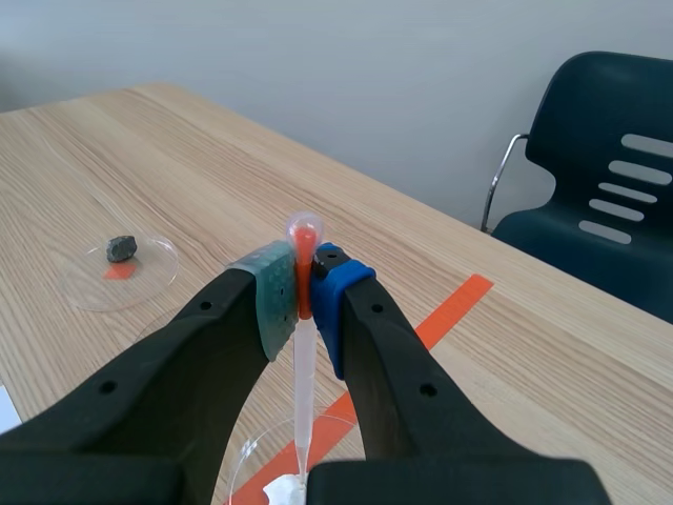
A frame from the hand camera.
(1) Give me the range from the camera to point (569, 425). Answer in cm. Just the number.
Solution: 26.5
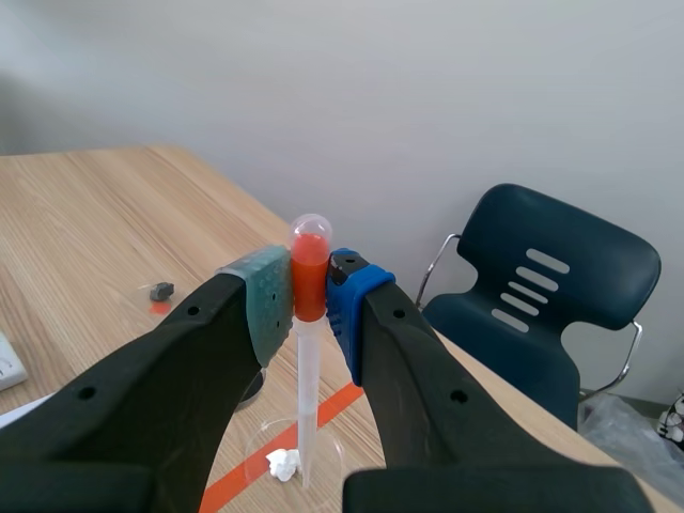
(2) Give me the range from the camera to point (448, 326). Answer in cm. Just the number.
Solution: 110.8
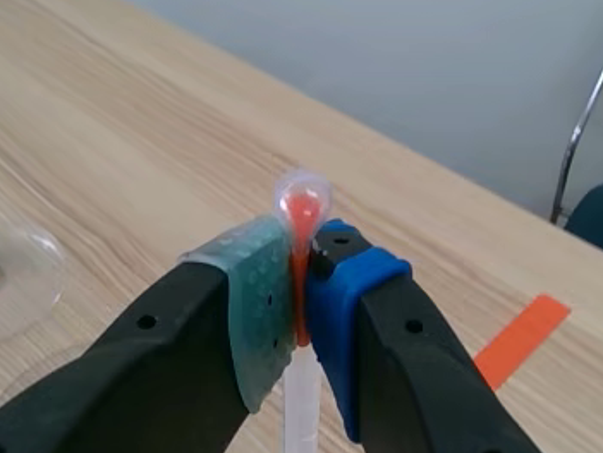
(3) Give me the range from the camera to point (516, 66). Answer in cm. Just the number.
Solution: 95.5
